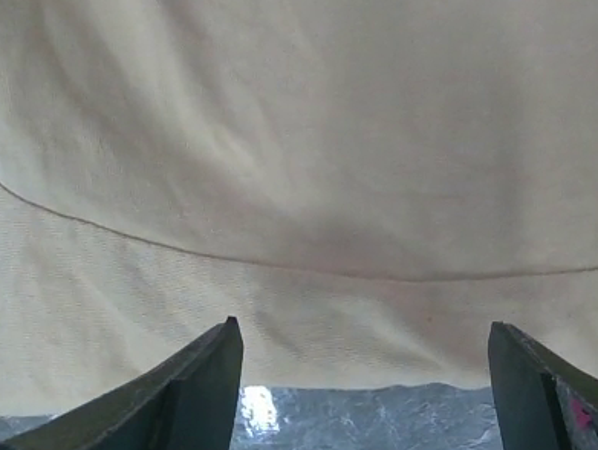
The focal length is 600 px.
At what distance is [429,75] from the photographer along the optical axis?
167mm

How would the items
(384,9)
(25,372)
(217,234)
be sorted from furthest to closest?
(25,372), (217,234), (384,9)

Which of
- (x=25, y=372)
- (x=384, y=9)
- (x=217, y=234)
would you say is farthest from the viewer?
(x=25, y=372)

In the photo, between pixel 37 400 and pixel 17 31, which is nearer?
pixel 17 31

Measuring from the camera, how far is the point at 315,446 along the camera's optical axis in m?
0.198

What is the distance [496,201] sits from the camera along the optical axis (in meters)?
0.169

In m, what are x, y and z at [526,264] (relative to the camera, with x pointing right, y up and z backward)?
(0.067, -0.011, -0.171)

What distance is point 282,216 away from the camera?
0.175 m

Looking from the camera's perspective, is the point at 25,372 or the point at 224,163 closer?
the point at 224,163

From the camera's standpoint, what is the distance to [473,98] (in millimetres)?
166

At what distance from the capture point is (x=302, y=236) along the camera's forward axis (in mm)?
175

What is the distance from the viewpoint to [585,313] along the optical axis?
0.553 ft

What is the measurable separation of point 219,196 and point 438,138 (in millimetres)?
67

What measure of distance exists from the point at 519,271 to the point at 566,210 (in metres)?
0.022

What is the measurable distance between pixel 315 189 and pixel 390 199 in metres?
0.022

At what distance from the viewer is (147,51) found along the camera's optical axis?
7.03 inches

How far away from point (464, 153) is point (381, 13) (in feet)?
0.148

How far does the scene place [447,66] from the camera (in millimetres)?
165

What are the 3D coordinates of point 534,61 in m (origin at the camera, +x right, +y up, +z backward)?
(0.065, 0.045, -0.161)

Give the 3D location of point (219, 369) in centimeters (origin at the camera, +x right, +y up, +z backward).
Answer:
(-1.7, -3.1, -13.0)

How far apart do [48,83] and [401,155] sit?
10.5 cm

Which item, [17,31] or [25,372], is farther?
[25,372]

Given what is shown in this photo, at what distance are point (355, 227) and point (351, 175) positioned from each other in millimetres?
15
